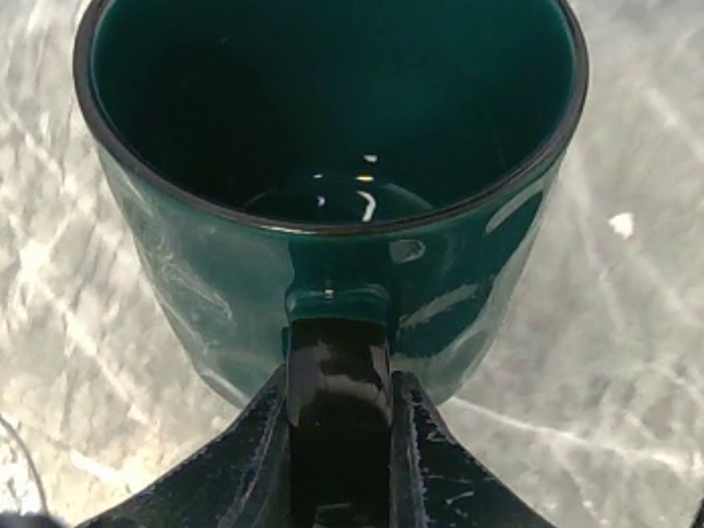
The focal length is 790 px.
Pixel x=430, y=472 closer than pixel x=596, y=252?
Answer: yes
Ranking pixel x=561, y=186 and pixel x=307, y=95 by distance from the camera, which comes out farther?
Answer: pixel x=561, y=186
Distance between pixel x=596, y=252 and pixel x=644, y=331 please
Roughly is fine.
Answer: 4 cm
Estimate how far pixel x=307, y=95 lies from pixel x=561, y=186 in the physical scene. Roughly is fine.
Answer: 15 cm
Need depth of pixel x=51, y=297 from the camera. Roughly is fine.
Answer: 29 cm
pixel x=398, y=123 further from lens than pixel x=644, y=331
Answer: no
